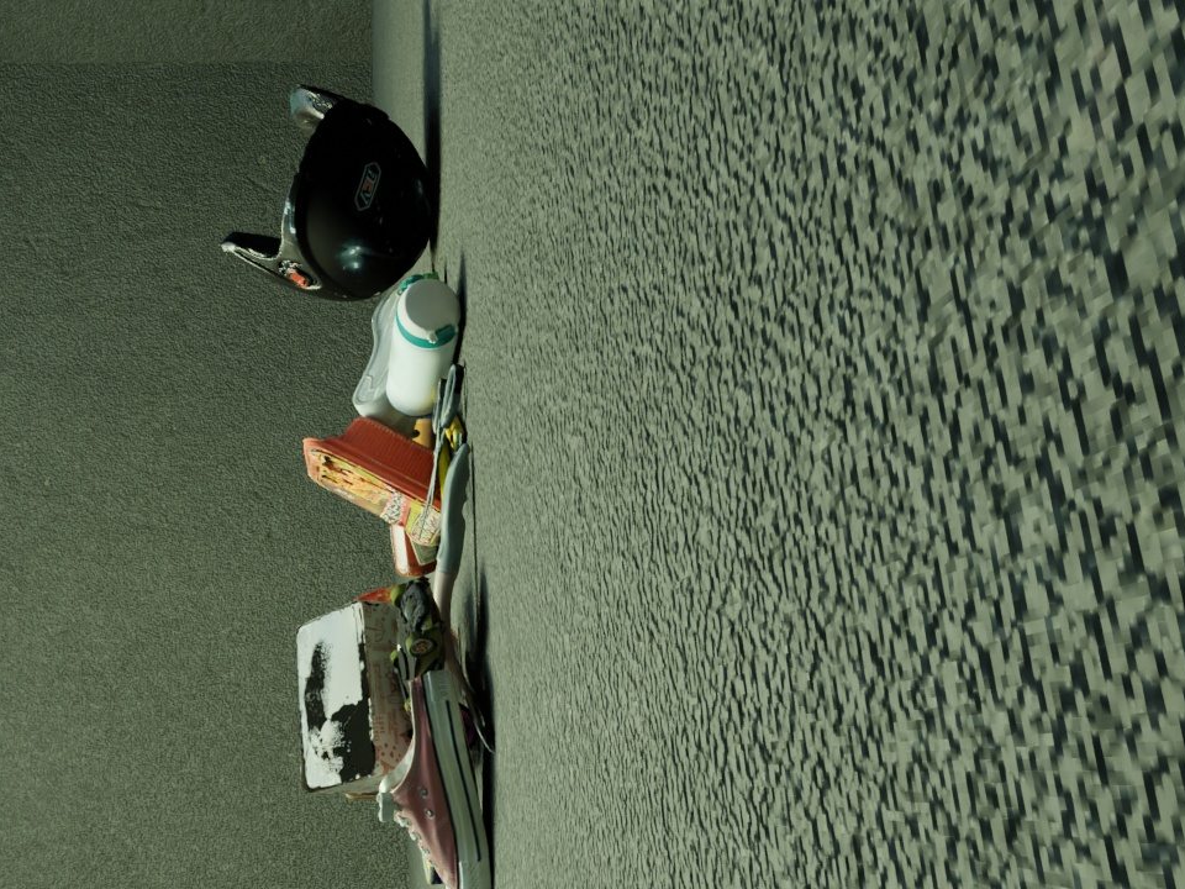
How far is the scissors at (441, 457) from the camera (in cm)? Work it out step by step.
Edges: (448, 368), (429, 520)
True size across the line of sight ≈ 14.9 cm
Size in the image = √((448 − 429)² + (520 − 368)²) = 153 px
Focal length ≈ 1130 px
Depth = focal length × true size / size in the image = 1130 × 14.9 / 153 = 110.0 cm
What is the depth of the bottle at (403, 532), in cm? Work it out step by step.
Edges: (417, 421), (413, 578)
True size across the line of sight ≈ 20.7 cm
Size in the image = √((417 − 413)² + (578 − 421)²) = 157 px
Depth = focal length × true size / size in the image = 1130 × 20.7 / 157 = 149.0 cm
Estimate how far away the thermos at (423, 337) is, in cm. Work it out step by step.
Edges: (435, 278), (407, 416)
True size across the line of sight ≈ 14.3 cm
Size in the image = √((435 − 407)² + (416 − 278)²) = 141 px
Depth = focal length × true size / size in the image = 1130 × 14.3 / 141 = 114.6 cm
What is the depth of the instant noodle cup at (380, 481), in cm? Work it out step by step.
Edges: (303, 439), (439, 522)
True size across the line of sight ≈ 18.4 cm
Size in the image = √((439 − 303)² + (522 − 439)²) = 159 px
Depth = focal length × true size / size in the image = 1130 × 18.4 / 159 = 130.8 cm
